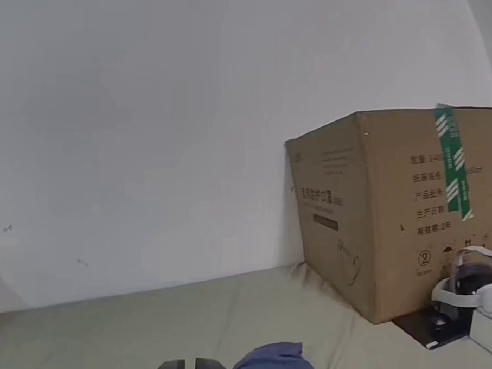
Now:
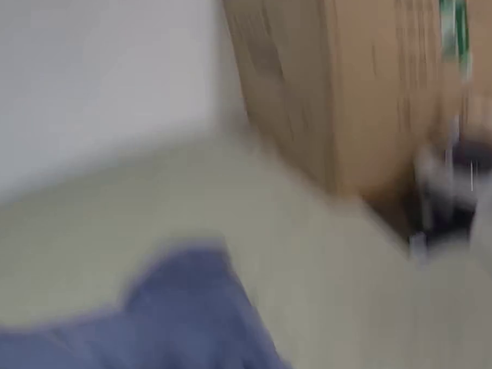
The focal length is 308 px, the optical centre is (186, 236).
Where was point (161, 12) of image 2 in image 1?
[245, 169]
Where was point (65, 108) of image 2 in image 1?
[159, 235]
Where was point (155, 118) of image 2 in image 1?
[231, 254]
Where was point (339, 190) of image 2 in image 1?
[377, 321]
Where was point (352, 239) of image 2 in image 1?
[384, 349]
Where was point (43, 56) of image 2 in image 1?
[147, 189]
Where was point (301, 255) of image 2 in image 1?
[350, 360]
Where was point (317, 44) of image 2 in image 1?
[365, 217]
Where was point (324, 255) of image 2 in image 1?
[365, 360]
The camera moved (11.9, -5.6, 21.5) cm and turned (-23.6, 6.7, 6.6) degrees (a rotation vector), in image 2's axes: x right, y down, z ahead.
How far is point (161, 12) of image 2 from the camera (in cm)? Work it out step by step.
Same point in image 1: (245, 169)
Lens distortion: too large to triangulate
Estimated depth ≈ 77.3 cm
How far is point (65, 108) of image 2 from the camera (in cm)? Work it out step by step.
Same point in image 1: (159, 235)
Lens distortion: too large to triangulate
Estimated depth ≈ 90.7 cm
